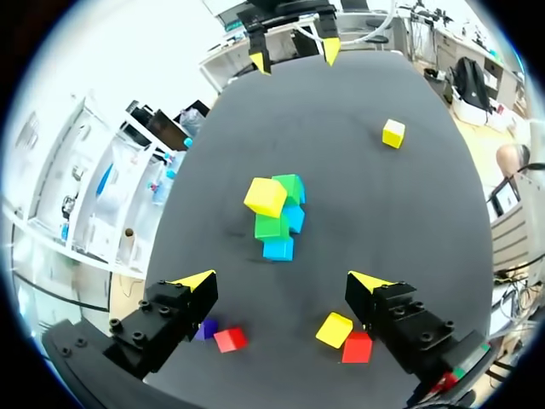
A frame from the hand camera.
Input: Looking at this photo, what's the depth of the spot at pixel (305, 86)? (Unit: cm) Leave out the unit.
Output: 38.6
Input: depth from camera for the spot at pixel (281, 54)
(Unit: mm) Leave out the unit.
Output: 2187
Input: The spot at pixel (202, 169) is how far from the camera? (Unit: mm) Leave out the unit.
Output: 389
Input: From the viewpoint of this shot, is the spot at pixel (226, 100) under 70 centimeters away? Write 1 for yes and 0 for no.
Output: 1
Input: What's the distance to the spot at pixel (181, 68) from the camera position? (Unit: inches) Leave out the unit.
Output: 66.2
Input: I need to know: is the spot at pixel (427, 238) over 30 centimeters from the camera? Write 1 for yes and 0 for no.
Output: 0
